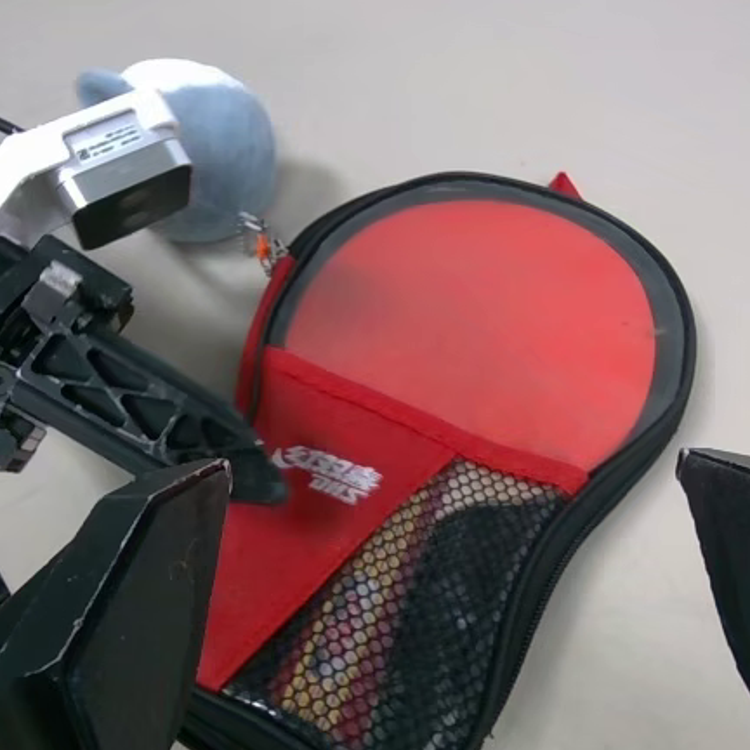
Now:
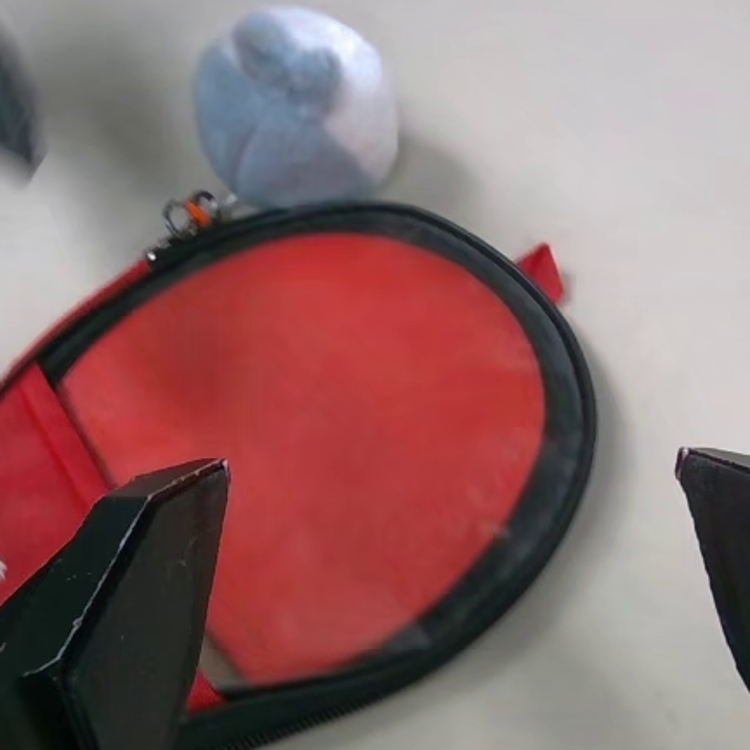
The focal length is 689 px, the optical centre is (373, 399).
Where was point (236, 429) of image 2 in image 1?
hidden
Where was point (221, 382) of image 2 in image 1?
hidden
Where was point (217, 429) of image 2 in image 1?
hidden
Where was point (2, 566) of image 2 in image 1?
out of view
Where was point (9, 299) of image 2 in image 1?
out of view
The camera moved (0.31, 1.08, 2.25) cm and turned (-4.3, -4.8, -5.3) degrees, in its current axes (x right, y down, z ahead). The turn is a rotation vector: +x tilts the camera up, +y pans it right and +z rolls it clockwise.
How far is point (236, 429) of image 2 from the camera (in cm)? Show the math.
Match in image 1: hidden, so can't triangulate
Estimated depth ≈ 22.5 cm
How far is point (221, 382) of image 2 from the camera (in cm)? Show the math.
Match in image 1: hidden, so can't triangulate
Estimated depth ≈ 23.5 cm
